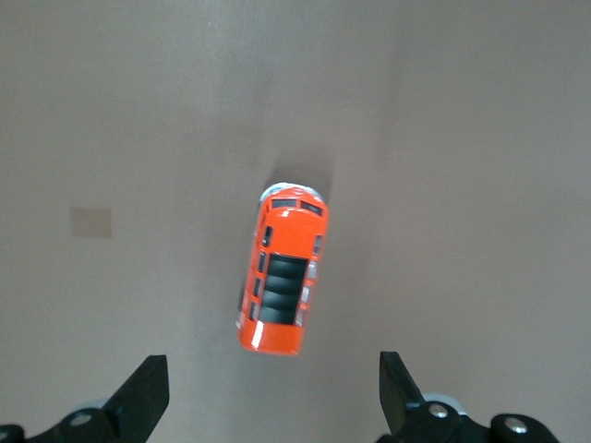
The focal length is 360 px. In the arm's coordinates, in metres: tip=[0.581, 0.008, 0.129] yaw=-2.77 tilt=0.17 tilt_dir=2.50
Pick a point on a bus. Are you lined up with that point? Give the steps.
Bus: at (283, 285)
Spot straight below the gripper: (271, 286)
Error right in the image: about 0.009 m
Error up in the image: about 0.000 m
Image right, in the arm's axes = (cos(yaw), sin(yaw)) = (cos(-2.77), sin(-2.77)) = (-0.932, -0.363)
Image up, in the arm's axes = (-sin(yaw), cos(yaw)) = (0.363, -0.932)
Move = error right * image right + error up * image up = 0.009 * (-0.932, -0.363) + 0.000 * (0.363, -0.932) = (-0.008, -0.003) m
New position = tip + move = (0.581, 0.008) + (-0.008, -0.003) = (0.573, 0.005) m
Distance to move = sqrt((-0.008)^2 + (-0.003)^2) = 0.009 m
Lined up (within 0.02 m)? 0.009 < 0.02, so yes
